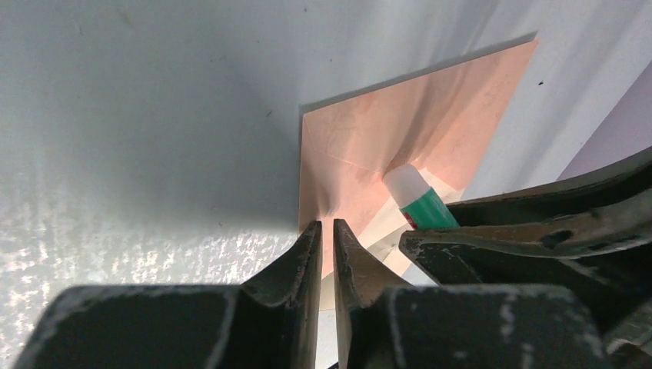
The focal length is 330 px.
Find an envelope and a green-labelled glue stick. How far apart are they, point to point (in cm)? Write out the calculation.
Envelope: at (422, 122), depth: about 15.7 cm
Green-labelled glue stick: at (422, 207), depth: about 15.5 cm
Gap in the image plane: about 4.0 cm
Depth gap = 15.7 - 15.5 = 0.2 cm
Total distance = sqrt(gap in the image plane^2 + depth gap^2) = sqrt(4.0^2 + 0.2^2) = 4.0 cm
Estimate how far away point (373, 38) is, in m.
0.11
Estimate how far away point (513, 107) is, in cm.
23.0
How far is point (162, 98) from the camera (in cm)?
7.5
